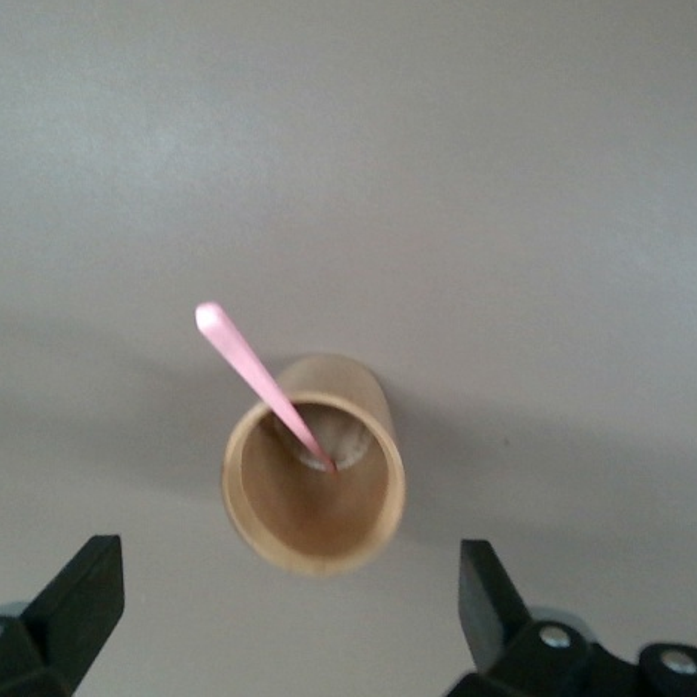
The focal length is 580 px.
Operator: Were both items moved onto the same ray from the camera without changing their distances, which would be the occluder, the chopstick located at (261, 384) or the brown cup located at (315, 475)?
Robot: the chopstick
Operator: Suppose a sound pulse were emitted from the camera. Which would it hit sooner, the brown cup located at (315, 475) or the chopstick located at (261, 384)?
Robot: the chopstick
